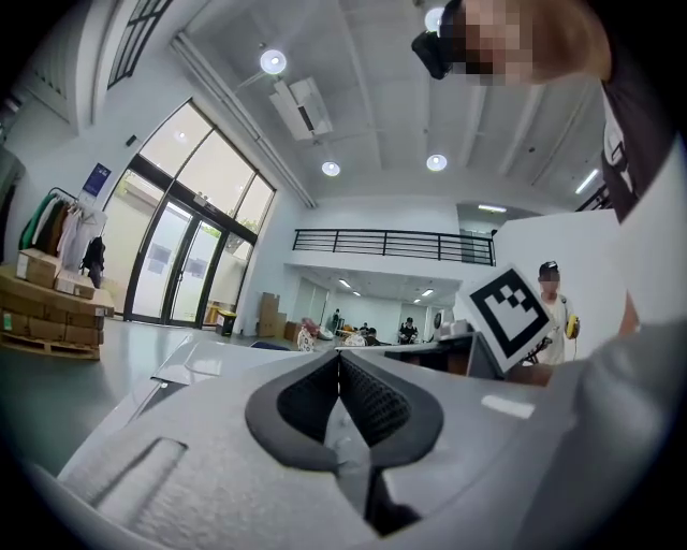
Find the distance between the point at (240, 225) and the camera. Tell me briefly.
Answer:
Maybe 11.3 ft.
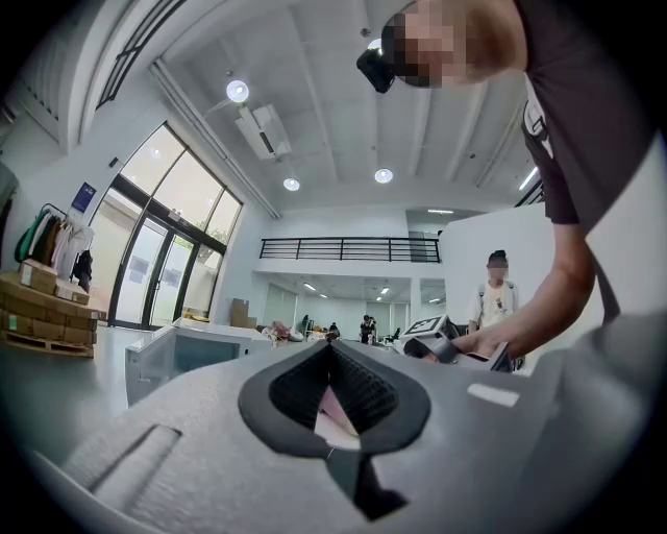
Find the distance between the point at (465, 257) and the camera. Tell me briefly.
Answer:
Maybe 9.5 ft.
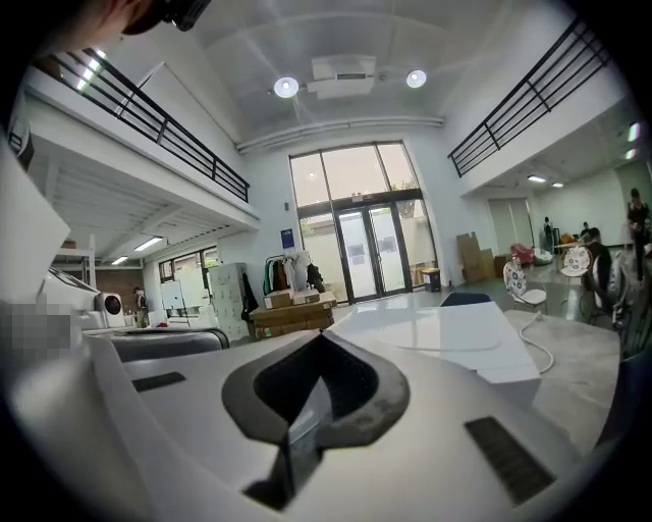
Find the distance between the point at (268, 196) and the camera. Tell me briefly.
Answer:
Maybe 11.9 ft.
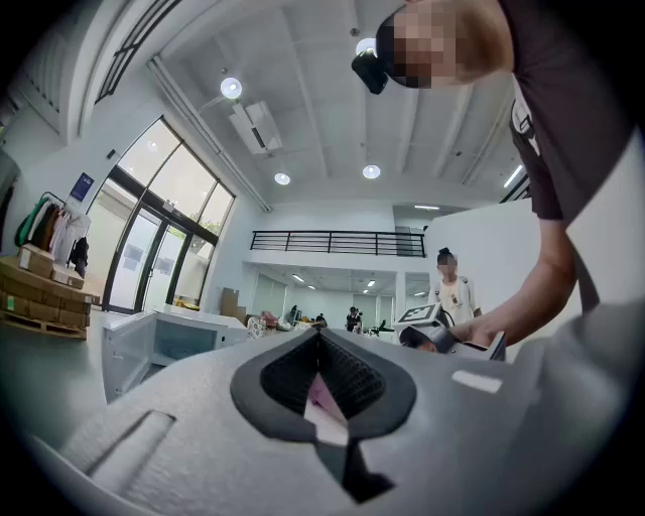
Find the distance between the point at (392, 157) and the camera. Tell me briefly.
Answer:
Maybe 12.4 ft.
